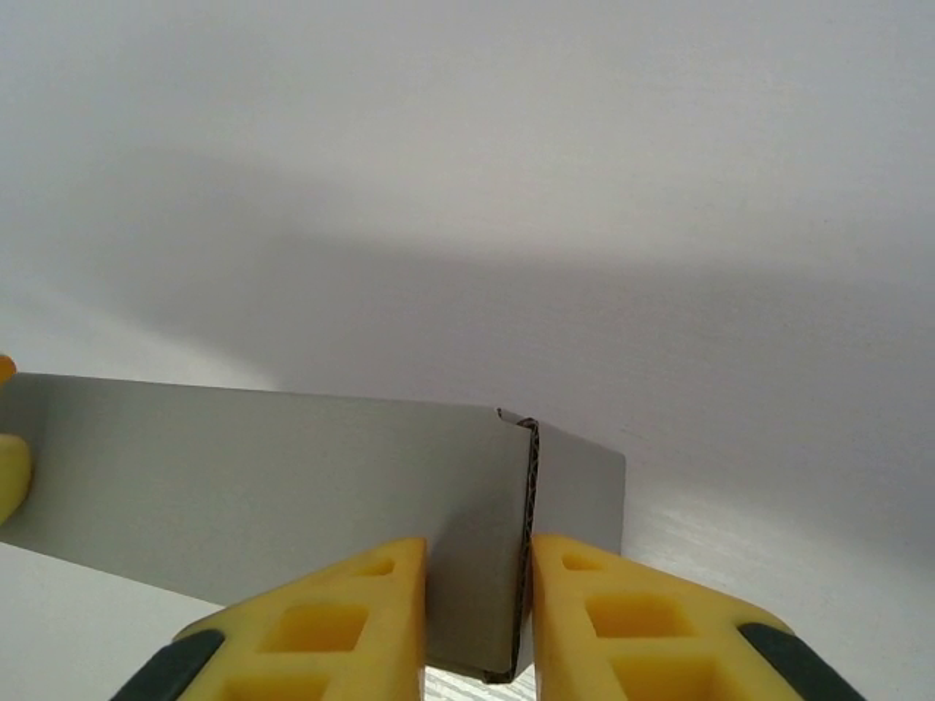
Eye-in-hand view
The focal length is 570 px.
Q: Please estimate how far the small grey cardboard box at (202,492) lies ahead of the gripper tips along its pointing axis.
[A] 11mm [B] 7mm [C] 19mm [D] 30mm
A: [D]
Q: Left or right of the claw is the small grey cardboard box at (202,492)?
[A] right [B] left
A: [B]
